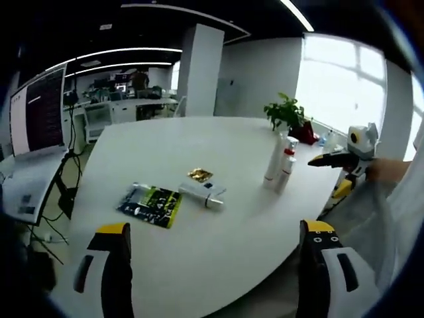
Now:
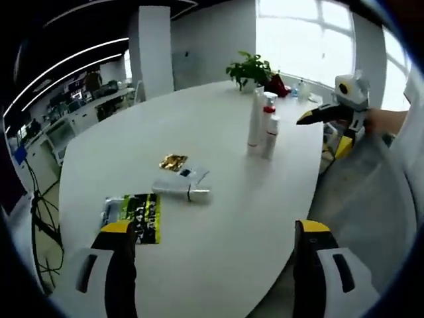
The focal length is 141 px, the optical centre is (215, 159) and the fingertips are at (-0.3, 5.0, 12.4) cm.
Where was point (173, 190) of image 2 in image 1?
[195, 194]
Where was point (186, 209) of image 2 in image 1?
[201, 211]
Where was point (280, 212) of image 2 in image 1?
[278, 235]
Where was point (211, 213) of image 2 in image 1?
[220, 220]
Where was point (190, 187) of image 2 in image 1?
[209, 196]
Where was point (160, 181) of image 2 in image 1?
[186, 184]
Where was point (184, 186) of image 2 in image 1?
[205, 194]
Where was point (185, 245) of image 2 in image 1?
[191, 237]
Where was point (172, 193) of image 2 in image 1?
[194, 196]
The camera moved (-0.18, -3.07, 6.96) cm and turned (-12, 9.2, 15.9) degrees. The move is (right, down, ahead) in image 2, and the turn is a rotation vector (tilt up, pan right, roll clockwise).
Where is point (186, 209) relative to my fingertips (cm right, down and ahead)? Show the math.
In image 1: (201, 211)
Lens distortion: small
Without the rotation = (201, 211) rotated by (12, -9.2, -15.9) degrees = (190, 185)
Parallax in y = 185 - 209 = -24 px
Pixels from centre = 185 - 159 = 26 px
Depth = (focal length × move down - pixels from centre × move ahead) / parallax = (141 × (-3.07) - 26 × 6.96) / (-24) = (-432.87 - 180.96) / (-24) = -613.83 / (-24) = 25.6 cm
Right of the camera ≈ -5.5 cm
Down from the camera ≈ 9.8 cm
Offset = (right, down, depth) - fingertips = (-5.5, 9.8, 25.6) - (-0.3, 5.0, 12.4) = (-5.2, 4.8, 13.2) cm
Between the fingers? no
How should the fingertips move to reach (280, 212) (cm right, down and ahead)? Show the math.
In image 1: (278, 235)
Lens distortion: too large to triangulate
Depth by eye ≈ 24.6 cm
Right of the camera ≈ 13.2 cm
Down from the camera ≈ 10.8 cm
Offset = (right, down, depth) - fingertips = (13.2, 10.8, 24.6) - (-0.3, 5.0, 12.4) = (13.5, 5.8, 12.2) cm
Between the fingers? no
